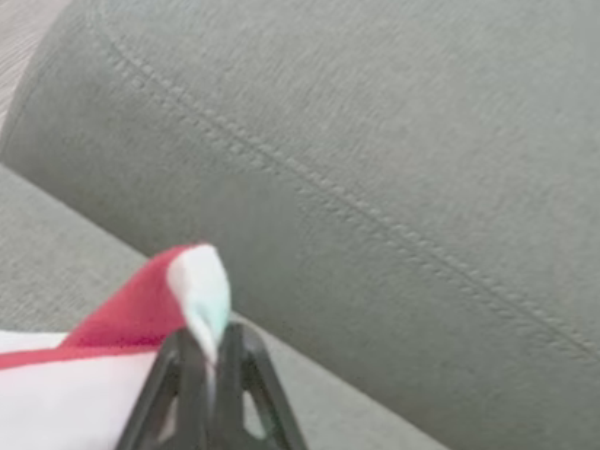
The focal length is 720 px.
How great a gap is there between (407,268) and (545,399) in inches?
3.41

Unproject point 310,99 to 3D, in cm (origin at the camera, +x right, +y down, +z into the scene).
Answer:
(0.4, -5.9, 35.0)

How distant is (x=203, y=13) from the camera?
0.363 metres

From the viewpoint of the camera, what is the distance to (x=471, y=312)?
1.109 ft

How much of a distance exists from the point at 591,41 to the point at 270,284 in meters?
0.233

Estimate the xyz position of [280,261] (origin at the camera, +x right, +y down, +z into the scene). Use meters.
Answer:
(-0.010, 0.018, 0.347)

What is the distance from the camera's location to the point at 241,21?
14.33 inches

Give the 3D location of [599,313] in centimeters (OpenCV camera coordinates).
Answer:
(13.2, 4.0, 33.8)

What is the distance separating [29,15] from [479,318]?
695mm

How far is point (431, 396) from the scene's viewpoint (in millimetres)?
346

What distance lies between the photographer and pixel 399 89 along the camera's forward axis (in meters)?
0.365

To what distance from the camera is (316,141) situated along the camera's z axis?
0.344m

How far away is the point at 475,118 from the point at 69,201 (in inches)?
8.15

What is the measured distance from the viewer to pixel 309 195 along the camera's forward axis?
1.118ft

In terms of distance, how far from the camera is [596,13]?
1.485 feet

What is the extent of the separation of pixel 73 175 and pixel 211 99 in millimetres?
83

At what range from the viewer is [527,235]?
34.5cm
